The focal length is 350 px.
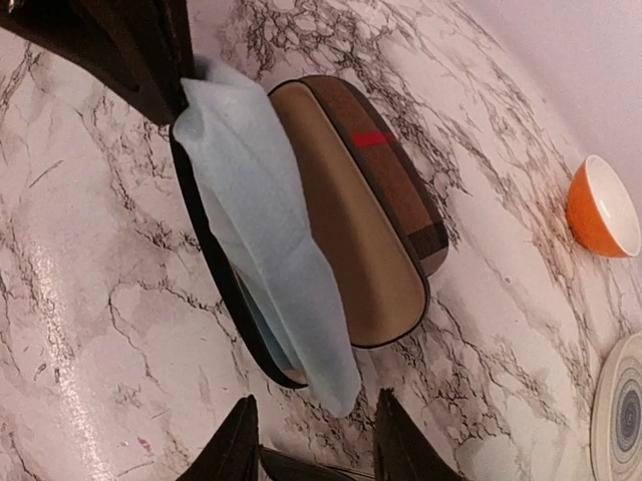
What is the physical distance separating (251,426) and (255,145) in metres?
0.074

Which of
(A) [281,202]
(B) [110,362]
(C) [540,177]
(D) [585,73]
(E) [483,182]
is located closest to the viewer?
(A) [281,202]

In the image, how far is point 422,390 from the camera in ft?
0.639

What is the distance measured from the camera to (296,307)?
8.9 centimetres

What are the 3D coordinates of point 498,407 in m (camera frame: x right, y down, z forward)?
(0.133, 0.121, 0.204)

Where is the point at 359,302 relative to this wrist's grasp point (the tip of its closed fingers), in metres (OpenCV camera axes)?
(0.022, -0.020, 0.078)

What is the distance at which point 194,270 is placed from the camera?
18.6 cm

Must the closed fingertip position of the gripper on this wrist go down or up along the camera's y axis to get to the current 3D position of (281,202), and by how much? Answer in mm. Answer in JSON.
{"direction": "up", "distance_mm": 60}

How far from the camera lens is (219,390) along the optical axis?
0.165 metres

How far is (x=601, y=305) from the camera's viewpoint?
28.0cm

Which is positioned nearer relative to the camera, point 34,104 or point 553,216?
point 34,104

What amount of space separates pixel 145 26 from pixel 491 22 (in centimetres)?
61.4

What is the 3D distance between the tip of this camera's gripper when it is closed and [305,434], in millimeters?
92

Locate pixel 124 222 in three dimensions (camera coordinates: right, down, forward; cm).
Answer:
(-11.0, -0.9, 18.3)

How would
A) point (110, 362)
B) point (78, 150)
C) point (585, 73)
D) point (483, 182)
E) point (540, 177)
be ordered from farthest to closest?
point (585, 73) > point (540, 177) > point (483, 182) > point (78, 150) > point (110, 362)

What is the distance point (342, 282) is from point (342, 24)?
28.8 centimetres

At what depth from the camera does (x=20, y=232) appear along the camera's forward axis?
0.159 metres

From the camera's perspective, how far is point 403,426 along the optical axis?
0.241 feet

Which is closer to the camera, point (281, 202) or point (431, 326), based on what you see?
point (281, 202)

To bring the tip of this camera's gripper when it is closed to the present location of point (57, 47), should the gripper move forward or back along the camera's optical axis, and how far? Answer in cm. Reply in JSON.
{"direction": "back", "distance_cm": 2.2}

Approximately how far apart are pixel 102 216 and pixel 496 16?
62.7 cm

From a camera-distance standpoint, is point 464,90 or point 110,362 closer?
point 110,362

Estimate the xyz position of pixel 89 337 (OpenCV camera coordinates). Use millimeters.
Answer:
(-120, 53, 154)

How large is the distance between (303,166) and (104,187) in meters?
0.124

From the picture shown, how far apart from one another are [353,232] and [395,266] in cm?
2.8

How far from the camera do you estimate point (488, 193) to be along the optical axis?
0.914ft

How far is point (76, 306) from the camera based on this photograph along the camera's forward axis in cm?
15.8
